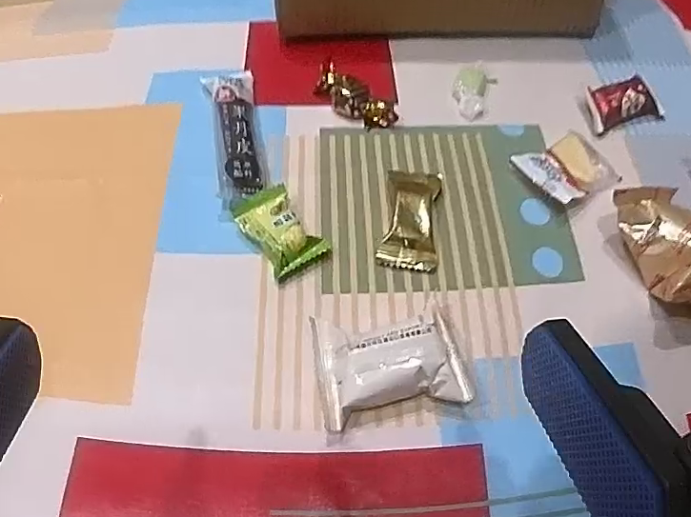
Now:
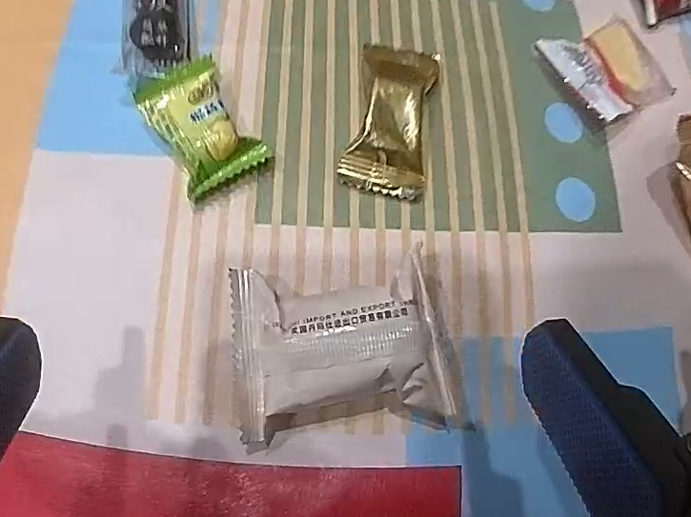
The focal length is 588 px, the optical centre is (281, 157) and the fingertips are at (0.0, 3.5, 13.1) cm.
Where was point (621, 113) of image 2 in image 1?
[575, 198]
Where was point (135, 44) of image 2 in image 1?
[230, 177]
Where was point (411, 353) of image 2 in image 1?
[436, 356]
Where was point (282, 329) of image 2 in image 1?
[348, 348]
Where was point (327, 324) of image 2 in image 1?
[378, 341]
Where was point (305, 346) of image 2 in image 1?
[364, 355]
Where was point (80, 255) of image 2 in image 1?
[197, 322]
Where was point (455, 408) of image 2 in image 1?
[470, 396]
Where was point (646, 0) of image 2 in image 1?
[594, 115]
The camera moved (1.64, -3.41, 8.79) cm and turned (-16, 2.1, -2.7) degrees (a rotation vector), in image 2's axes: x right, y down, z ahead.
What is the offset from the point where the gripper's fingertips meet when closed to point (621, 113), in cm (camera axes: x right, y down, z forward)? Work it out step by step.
Same point in image 1: (575, 198)
Lens distortion: too large to triangulate
Depth by eye ≈ 19.5 cm
Right of the camera ≈ 12.9 cm
Down from the camera ≈ -1.6 cm
Offset = (right, down, depth) − fingertips = (12.9, -1.6, 19.5) − (0.0, 3.5, 13.1) = (12.9, -5.1, 6.4) cm
Between the fingers? no
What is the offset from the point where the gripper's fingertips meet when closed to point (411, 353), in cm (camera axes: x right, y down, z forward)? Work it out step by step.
Same point in image 1: (436, 356)
Lens distortion: large, but it mostly cancels out here
With the camera's turn undone = (436, 356) rotated by (16, -2.1, 2.7) degrees = (400, 190)
Parallax in y = 190 − 353 = -163 px
Pixels from centre = 190 − 157 = 33 px
Depth = (focal length × move down − pixels from centre × move ahead) ÷ parallax = (588 × (-3.41) − 33 × 8.79) ÷ (-163) = (-2005.08 − 290.07) ÷ (-163) = -2295.15 ÷ (-163) = 14.1 cm
Right of the camera ≈ 3.3 cm
Down from the camera ≈ 5.0 cm
Offset = (right, down, depth) − fingertips = (3.3, 5.0, 14.1) − (0.0, 3.5, 13.1) = (3.3, 1.5, 1.0) cm
Between the fingers? maybe
